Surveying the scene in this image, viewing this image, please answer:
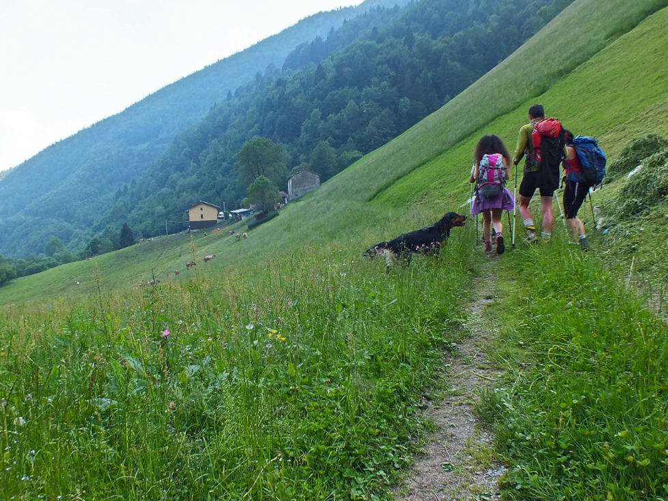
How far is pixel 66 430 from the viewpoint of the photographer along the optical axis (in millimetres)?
2864

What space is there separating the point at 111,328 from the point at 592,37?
38.5 meters

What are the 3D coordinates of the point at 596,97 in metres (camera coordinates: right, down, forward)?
(13.40, -7.91, 21.95)

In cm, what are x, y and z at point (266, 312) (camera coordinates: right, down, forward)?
(-95, 85, 552)

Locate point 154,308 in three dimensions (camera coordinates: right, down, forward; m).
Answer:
(-2.63, 0.84, 5.65)

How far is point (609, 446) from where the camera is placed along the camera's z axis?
9.05 ft

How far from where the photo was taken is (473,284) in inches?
303

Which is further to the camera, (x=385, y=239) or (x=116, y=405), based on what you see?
(x=385, y=239)

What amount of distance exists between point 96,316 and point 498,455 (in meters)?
5.26

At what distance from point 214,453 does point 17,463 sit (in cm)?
126

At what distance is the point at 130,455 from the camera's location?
268cm

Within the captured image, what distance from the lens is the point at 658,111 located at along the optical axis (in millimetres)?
15322

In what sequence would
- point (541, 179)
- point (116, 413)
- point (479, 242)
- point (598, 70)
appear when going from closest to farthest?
point (116, 413) < point (541, 179) < point (479, 242) < point (598, 70)

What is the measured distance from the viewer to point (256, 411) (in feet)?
11.3

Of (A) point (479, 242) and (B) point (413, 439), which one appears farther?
(A) point (479, 242)

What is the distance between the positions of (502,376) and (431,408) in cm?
80

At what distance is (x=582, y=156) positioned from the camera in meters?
7.97

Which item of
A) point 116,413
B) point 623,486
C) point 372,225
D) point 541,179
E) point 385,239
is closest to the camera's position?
point 623,486

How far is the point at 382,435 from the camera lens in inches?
139

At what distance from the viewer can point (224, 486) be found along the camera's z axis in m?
2.72

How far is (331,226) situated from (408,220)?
37.6 feet

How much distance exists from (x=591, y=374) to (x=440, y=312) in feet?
8.23
